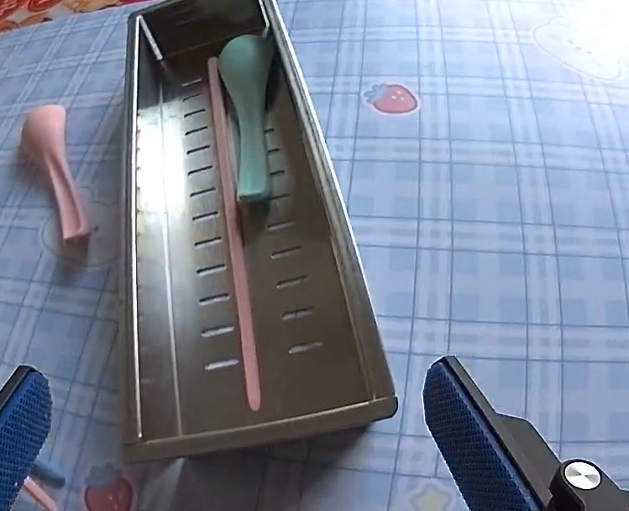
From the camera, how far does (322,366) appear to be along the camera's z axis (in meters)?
0.214

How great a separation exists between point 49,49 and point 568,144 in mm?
403

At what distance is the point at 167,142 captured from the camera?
0.291m

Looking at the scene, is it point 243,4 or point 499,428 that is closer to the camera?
point 499,428

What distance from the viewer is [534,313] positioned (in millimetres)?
211

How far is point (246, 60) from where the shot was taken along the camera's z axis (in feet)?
0.957

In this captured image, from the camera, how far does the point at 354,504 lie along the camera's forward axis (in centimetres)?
18.4

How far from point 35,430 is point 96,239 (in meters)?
0.185

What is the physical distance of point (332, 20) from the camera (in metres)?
0.328

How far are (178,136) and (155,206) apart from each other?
0.056 metres

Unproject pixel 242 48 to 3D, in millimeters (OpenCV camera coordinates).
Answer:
(-41, -126, 296)

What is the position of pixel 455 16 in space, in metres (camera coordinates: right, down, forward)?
(0.099, -0.156, 0.313)

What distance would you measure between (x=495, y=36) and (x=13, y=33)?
0.433 m

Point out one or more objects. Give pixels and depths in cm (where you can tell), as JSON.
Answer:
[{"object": "blue checked tablecloth", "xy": [536, 226], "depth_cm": 23.1}, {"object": "metal tray", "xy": [149, 218]}]

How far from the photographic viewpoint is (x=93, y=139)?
0.307m

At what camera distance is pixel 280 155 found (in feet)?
0.896

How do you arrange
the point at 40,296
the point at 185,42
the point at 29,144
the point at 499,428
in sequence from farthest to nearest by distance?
the point at 185,42
the point at 29,144
the point at 40,296
the point at 499,428

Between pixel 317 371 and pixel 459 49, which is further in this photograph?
pixel 459 49
